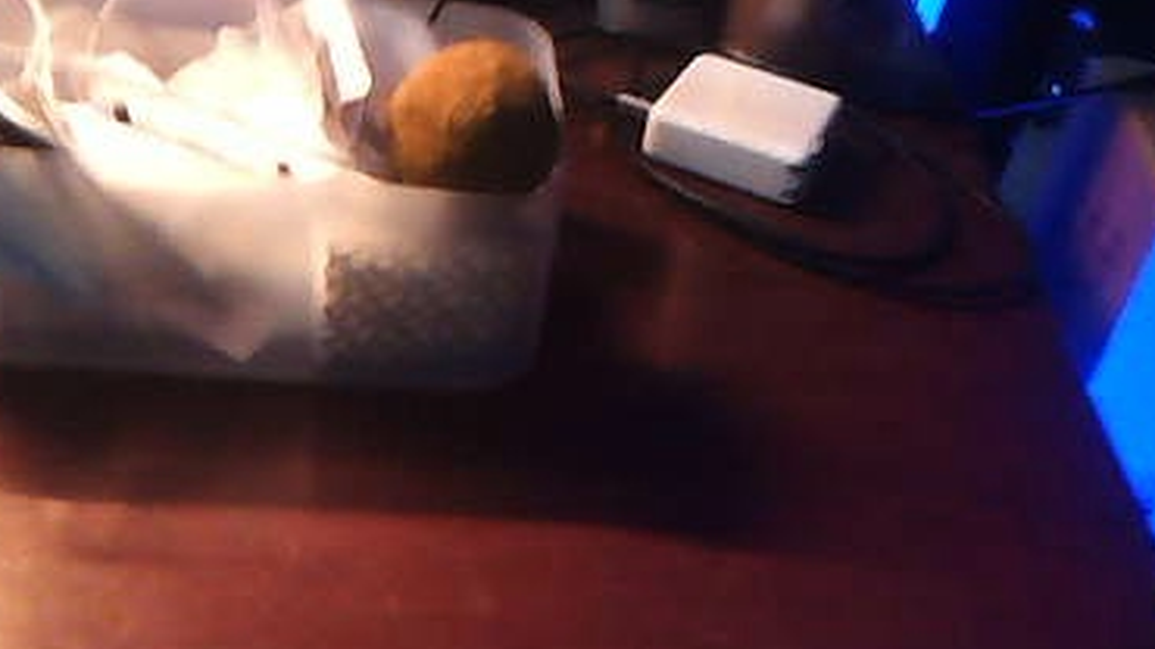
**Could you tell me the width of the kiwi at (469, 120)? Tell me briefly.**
Edge to edge, the kiwi at (469, 120) spans 5.8 cm.

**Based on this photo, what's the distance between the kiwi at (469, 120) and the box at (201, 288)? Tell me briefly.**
The distance from the kiwi at (469, 120) to the box at (201, 288) is 10.6 cm.

